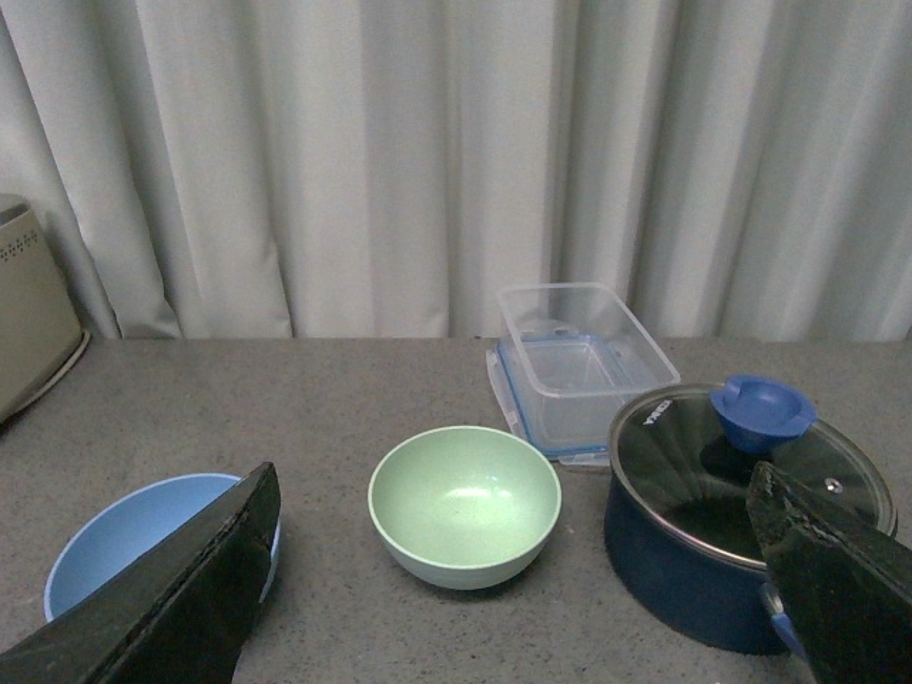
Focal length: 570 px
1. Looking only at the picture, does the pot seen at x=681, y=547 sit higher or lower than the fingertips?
lower
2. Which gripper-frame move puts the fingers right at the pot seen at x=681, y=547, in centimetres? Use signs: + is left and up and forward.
-12.0, -19.0, 14.7
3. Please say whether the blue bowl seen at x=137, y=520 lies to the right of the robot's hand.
nope
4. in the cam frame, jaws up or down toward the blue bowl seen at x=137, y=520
down
